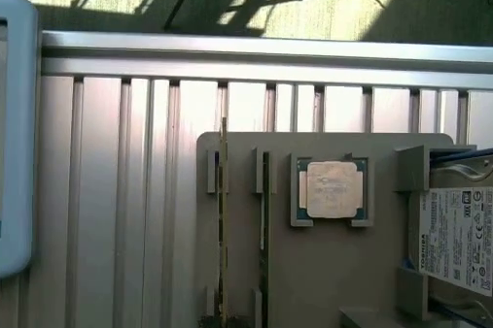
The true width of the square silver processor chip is 49 mm.
